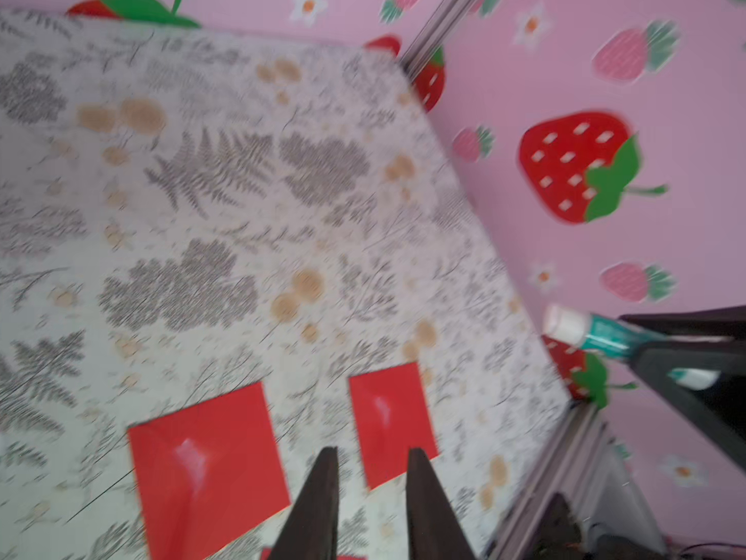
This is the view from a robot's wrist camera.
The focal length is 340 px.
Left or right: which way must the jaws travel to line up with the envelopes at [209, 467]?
Left, no doubt.
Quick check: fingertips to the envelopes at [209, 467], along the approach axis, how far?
About 110 mm.
